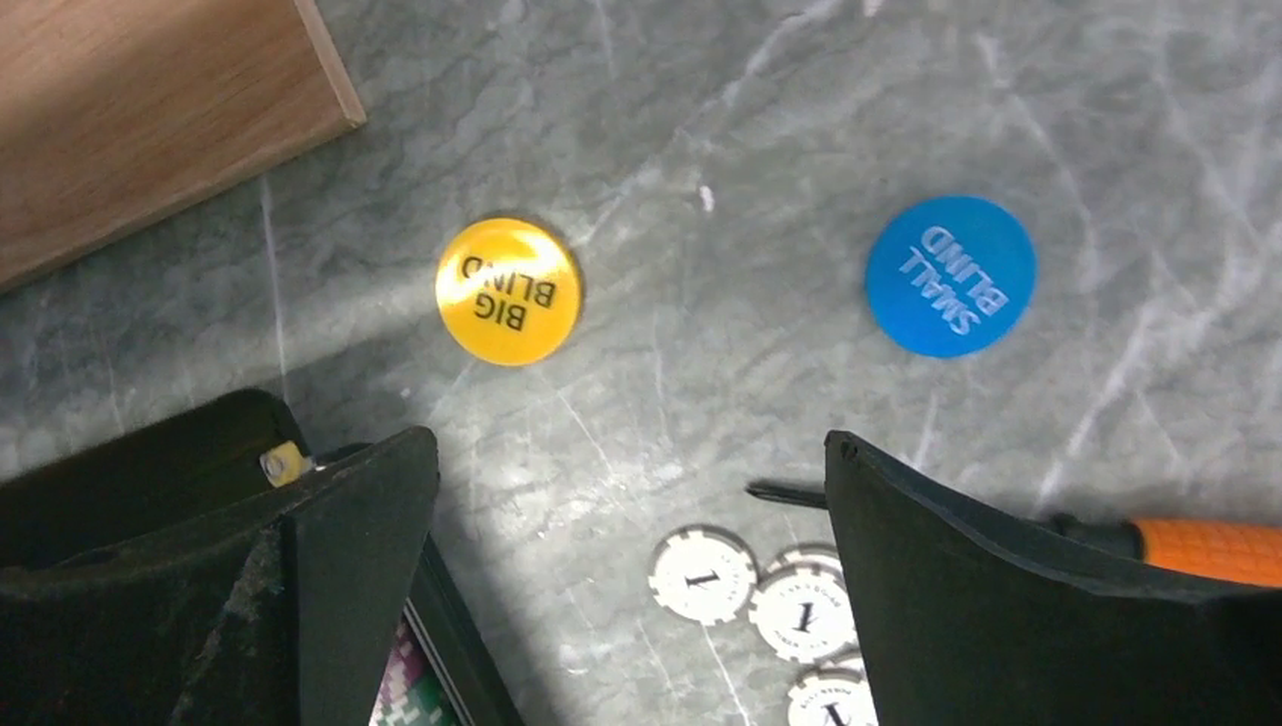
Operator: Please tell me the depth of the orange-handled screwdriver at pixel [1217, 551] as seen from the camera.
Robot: The z-distance from the camera to the orange-handled screwdriver at pixel [1217, 551] is 0.198m.
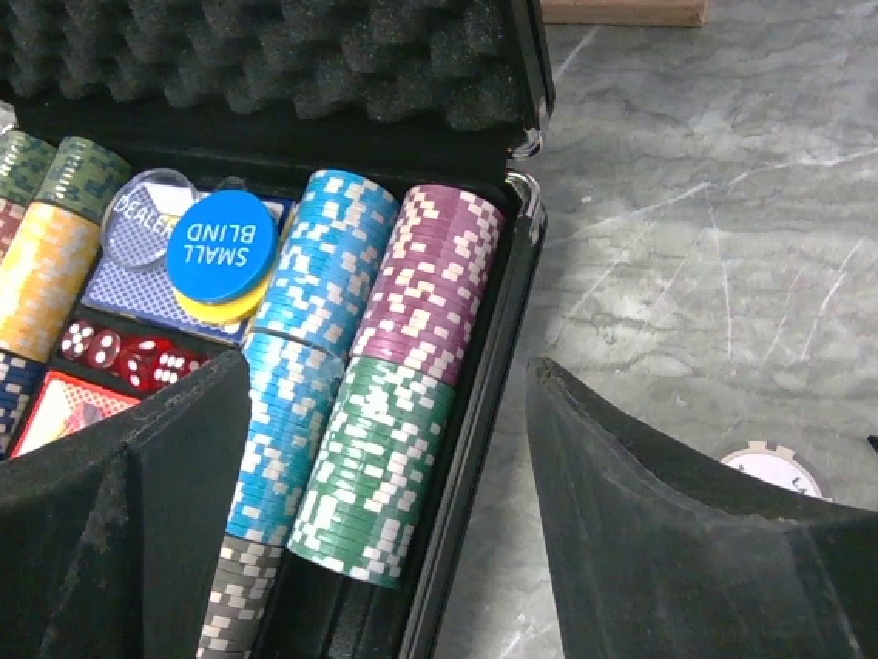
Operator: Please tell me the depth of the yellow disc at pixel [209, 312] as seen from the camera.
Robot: The z-distance from the camera to the yellow disc at pixel [209, 312] is 0.273m.
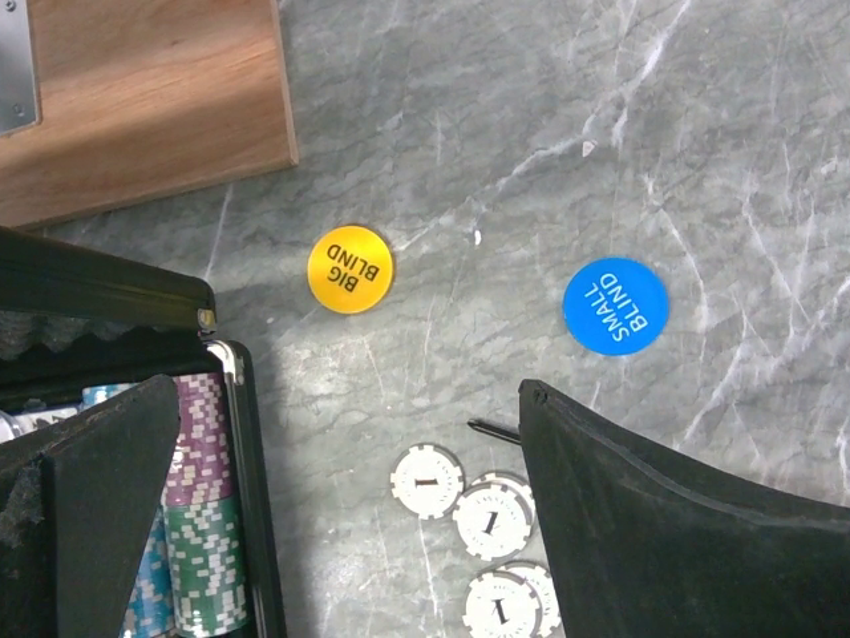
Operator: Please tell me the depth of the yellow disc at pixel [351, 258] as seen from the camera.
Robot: The z-distance from the camera to the yellow disc at pixel [351, 258] is 0.330m.
